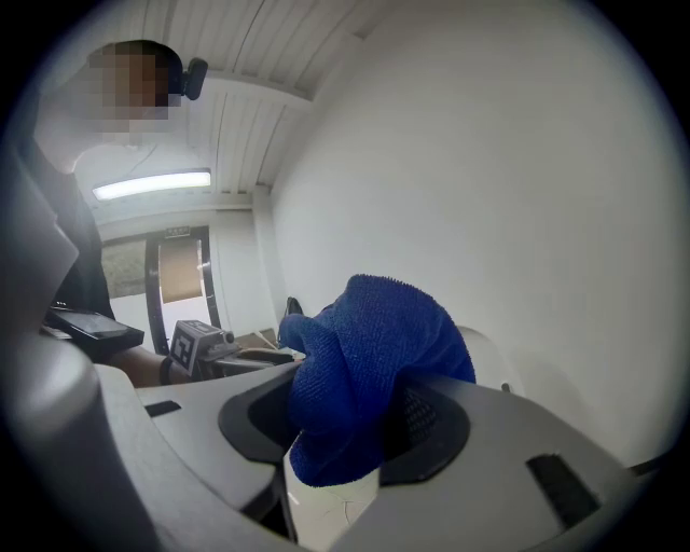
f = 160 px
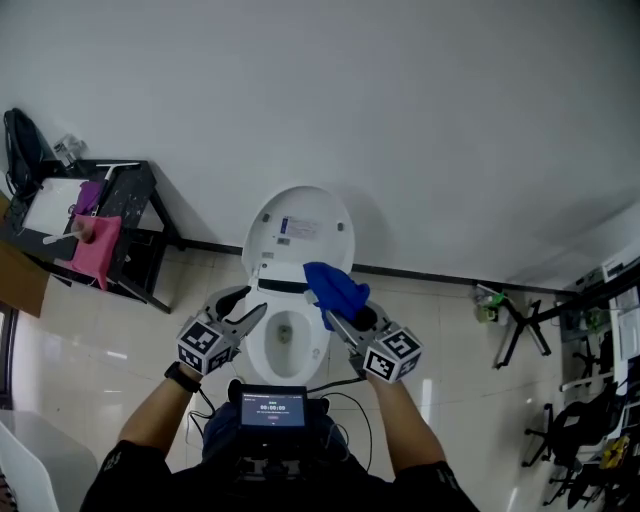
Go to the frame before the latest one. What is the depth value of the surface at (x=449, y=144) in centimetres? Roughly 38.3 cm
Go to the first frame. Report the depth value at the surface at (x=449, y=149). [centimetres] Roughly 38.7 cm
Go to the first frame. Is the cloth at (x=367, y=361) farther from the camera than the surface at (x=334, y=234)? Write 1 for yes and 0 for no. 0
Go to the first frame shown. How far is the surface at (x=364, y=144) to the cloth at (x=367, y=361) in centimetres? Roughly 89.3 cm
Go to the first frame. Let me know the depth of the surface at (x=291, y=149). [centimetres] Roughly 134.8 cm
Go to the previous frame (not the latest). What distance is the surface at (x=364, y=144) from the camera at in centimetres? Roughly 65.6 cm
